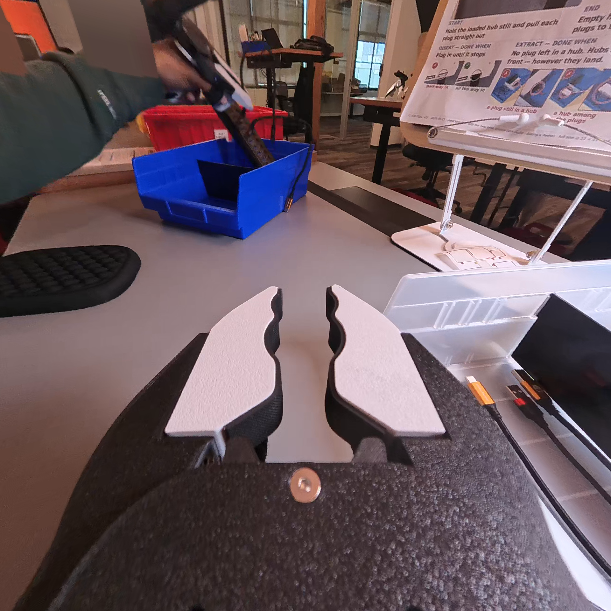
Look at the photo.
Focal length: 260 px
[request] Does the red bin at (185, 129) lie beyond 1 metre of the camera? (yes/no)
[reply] No.
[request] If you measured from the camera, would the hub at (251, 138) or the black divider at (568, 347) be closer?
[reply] The black divider.
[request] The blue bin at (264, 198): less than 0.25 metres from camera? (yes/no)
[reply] No.
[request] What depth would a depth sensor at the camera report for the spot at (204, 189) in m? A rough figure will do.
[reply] 0.56 metres.
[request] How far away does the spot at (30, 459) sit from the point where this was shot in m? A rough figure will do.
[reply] 0.18 metres.
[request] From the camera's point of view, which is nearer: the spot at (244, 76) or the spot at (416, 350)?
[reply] The spot at (416, 350).
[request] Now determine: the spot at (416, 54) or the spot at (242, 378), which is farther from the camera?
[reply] The spot at (416, 54).
